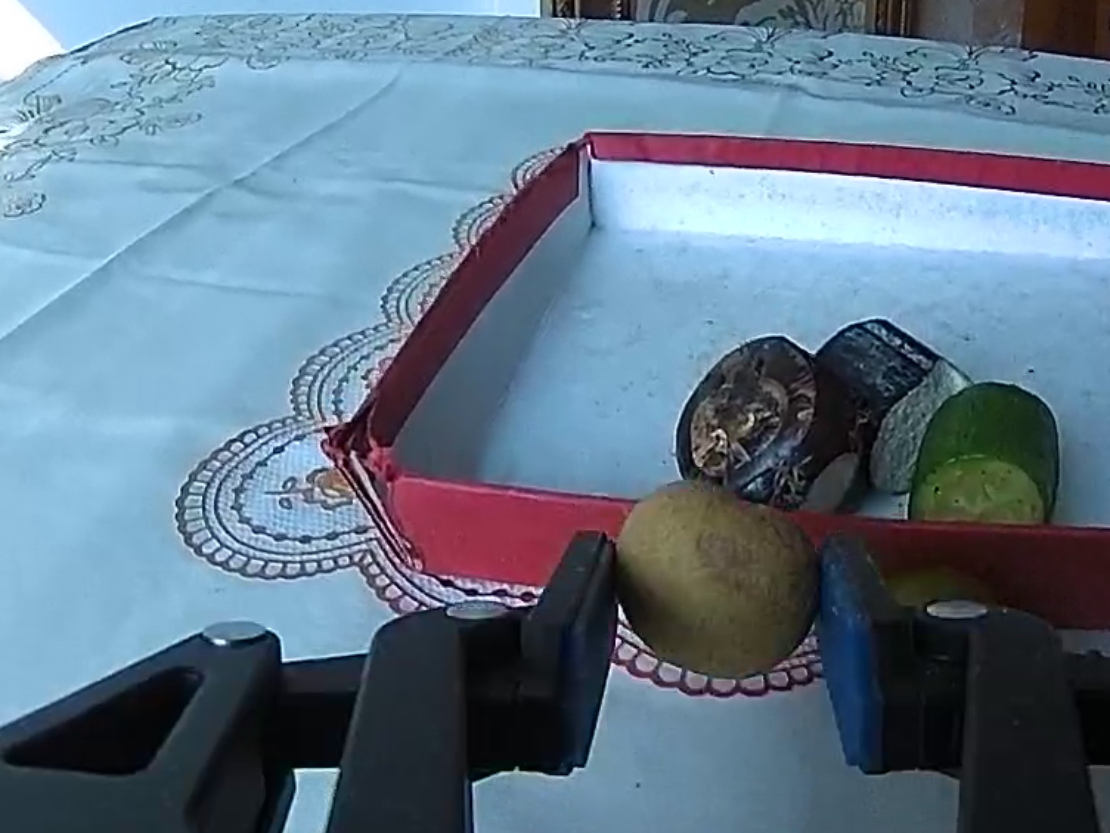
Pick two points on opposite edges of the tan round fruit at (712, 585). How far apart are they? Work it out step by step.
Real size ≈ 2.4 cm
Endpoints: (681, 665), (744, 503)
Size in the image = √((744 - 681)² + (665 - 503)²) = 174 px
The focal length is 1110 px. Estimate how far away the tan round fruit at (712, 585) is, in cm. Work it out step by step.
Distance = focal length × real size / size in the image = 1110 × 2.4 / 174 = 15.3 cm
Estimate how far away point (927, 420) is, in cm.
24.5
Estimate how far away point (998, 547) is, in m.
0.198
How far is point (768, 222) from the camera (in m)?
0.381
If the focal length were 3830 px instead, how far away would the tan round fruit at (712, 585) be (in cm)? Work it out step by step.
Distance = focal length × real size / size in the image = 3830 × 2.4 / 174 = 52.8 cm
